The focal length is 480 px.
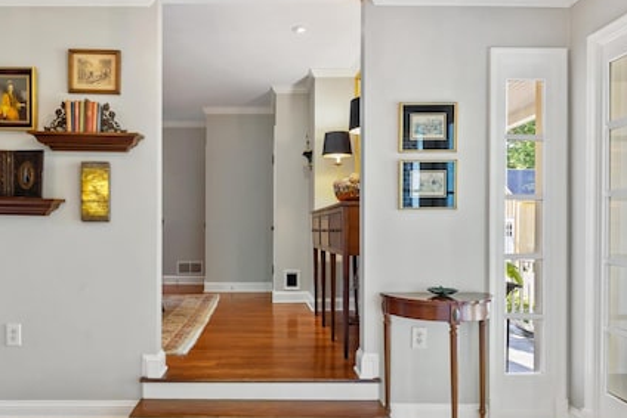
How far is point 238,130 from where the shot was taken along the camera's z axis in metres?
6.51

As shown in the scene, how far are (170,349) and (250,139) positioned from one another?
12.3 feet

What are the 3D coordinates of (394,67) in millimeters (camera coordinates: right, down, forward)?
(476, -863, 3033)

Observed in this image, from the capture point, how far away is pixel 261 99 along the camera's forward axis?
19.9 feet

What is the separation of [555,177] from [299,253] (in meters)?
3.21

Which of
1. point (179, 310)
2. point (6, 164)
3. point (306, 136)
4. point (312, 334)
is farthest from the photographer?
point (306, 136)

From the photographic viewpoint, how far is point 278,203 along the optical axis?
226 inches

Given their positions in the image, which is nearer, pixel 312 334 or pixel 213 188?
pixel 312 334

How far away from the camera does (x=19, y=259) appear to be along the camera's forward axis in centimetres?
271

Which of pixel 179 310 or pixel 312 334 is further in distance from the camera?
pixel 179 310

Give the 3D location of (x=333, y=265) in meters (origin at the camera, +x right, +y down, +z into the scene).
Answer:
(0.14, 0.45, 3.80)

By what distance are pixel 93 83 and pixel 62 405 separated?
1983 mm

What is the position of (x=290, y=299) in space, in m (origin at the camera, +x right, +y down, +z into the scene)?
(-0.29, 1.08, 5.63)

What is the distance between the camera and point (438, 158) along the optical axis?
3.03m

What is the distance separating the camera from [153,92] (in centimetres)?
287

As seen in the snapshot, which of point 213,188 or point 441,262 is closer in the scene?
point 441,262

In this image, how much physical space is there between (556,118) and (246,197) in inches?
166

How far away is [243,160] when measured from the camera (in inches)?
257

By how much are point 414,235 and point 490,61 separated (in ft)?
3.78

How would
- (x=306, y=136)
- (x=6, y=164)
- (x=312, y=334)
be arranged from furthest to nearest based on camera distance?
1. (x=306, y=136)
2. (x=312, y=334)
3. (x=6, y=164)

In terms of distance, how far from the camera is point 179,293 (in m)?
6.10

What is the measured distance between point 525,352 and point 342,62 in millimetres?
3066

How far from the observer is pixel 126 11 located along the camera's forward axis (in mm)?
2855
